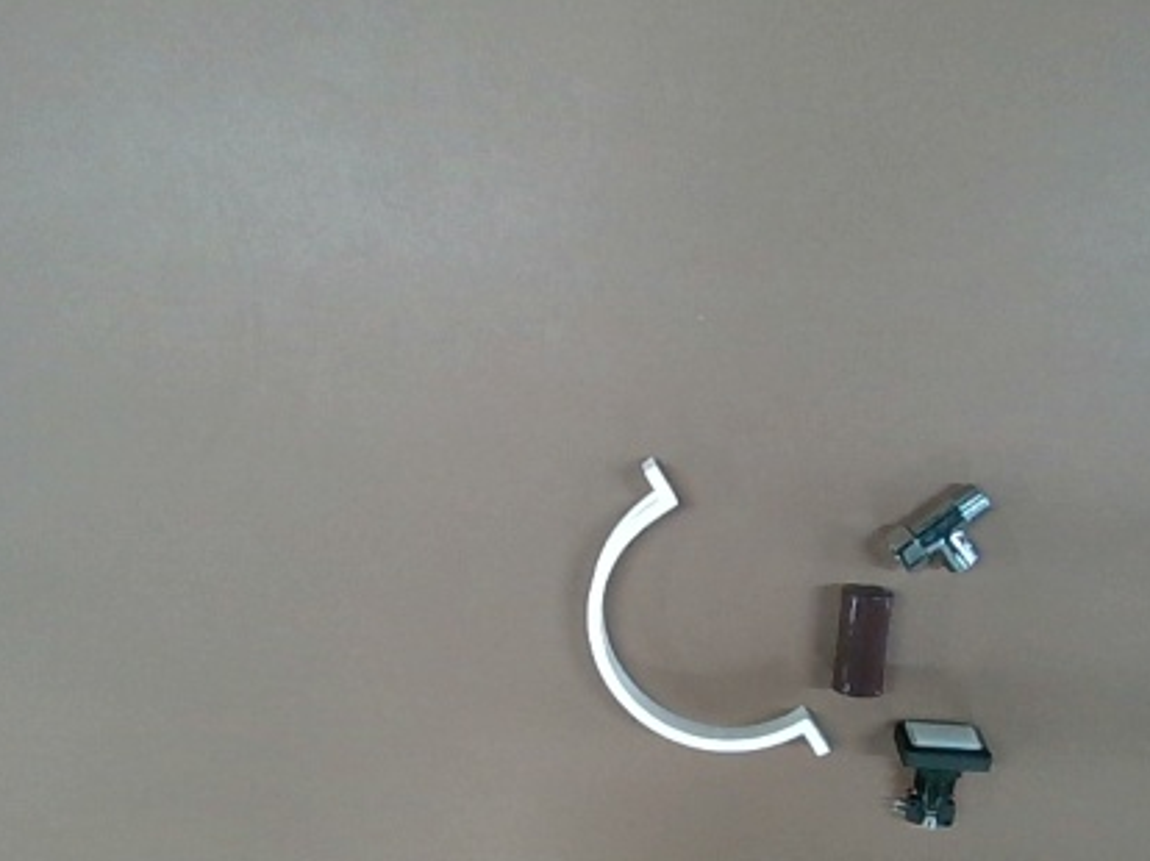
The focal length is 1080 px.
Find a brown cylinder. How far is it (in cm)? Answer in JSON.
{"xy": [862, 654], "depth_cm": 61.4}
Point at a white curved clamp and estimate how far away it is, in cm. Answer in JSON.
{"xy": [787, 726], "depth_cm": 63.0}
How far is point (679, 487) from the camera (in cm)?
62.1
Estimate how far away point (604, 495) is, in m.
0.62
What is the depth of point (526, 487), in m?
0.63
